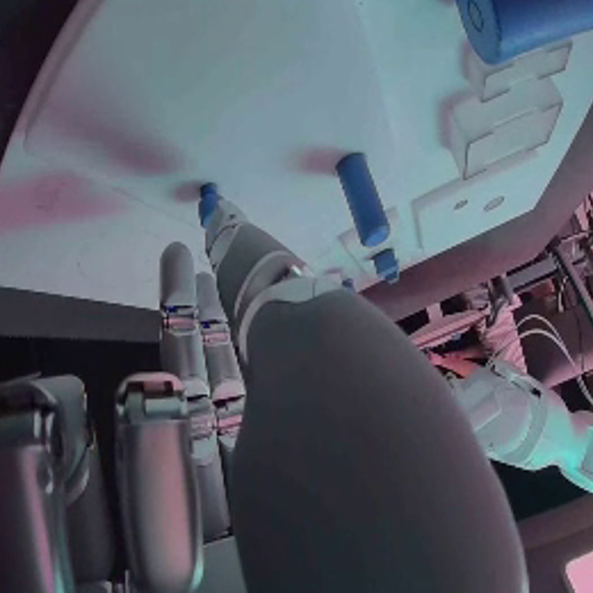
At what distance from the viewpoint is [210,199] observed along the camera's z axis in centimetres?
14.3

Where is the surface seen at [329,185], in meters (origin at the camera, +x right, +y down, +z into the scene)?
(0.021, -0.057, 0.194)

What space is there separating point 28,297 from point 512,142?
1.129 ft

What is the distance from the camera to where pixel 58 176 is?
108 millimetres

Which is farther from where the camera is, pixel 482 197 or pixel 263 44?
pixel 482 197

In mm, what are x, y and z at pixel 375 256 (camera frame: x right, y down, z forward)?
(76, -32, 295)

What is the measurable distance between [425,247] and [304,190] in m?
0.20

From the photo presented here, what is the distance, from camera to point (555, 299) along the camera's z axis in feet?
3.90

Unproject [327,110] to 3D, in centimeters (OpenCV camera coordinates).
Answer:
(1.5, -7.2, 14.0)

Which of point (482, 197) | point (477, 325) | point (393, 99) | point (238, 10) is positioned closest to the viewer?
point (238, 10)

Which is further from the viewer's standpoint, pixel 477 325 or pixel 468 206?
pixel 477 325

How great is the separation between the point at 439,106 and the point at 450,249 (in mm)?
271

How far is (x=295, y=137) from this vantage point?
0.493 ft

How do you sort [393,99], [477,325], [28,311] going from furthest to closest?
[477,325] > [28,311] > [393,99]

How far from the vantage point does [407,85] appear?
0.450 feet

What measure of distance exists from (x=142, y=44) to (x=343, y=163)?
10.7 cm

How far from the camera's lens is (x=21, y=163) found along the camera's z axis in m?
0.09

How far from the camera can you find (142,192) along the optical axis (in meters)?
0.14

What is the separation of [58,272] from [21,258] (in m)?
0.03

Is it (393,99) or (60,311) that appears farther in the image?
(60,311)

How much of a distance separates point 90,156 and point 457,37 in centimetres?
16.6

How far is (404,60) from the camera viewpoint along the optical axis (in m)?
0.12

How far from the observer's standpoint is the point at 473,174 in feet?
0.61
